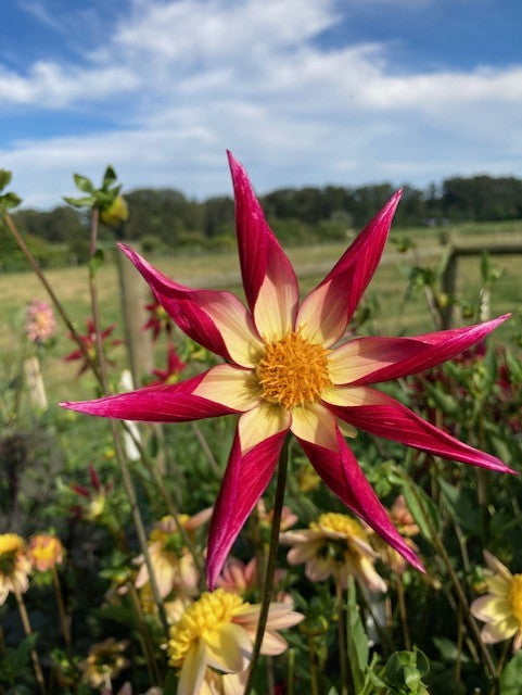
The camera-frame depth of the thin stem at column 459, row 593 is 35.2cm.
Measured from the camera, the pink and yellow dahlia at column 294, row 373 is 31.6cm away.
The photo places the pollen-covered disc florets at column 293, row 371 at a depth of 31.6cm.
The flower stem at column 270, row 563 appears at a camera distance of 27.7cm.
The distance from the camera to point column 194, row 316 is 29.2cm.
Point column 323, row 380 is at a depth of 31.9cm.
